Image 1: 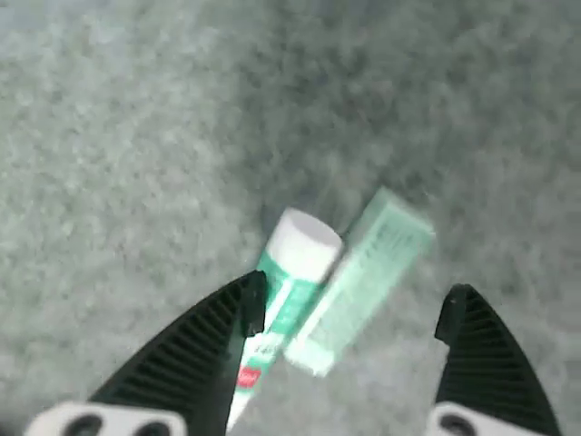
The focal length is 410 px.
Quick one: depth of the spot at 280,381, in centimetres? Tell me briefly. Around 15.2 centimetres.
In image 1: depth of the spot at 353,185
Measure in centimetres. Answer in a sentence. It's roughly 12.8 centimetres from the lens.
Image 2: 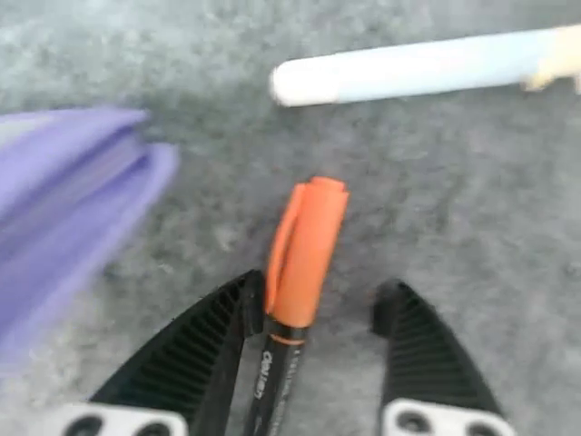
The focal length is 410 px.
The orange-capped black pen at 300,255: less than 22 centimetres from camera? yes
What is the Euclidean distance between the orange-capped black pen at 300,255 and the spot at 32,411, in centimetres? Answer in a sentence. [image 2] The distance is about 9.9 centimetres.
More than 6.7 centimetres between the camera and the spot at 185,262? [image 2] yes
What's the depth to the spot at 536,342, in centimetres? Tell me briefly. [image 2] About 11.8 centimetres.
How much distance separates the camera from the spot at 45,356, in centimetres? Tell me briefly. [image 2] 12.3 centimetres or so.
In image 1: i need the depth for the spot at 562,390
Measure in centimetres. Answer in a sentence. The camera is 14.8 centimetres from the spot at 562,390.
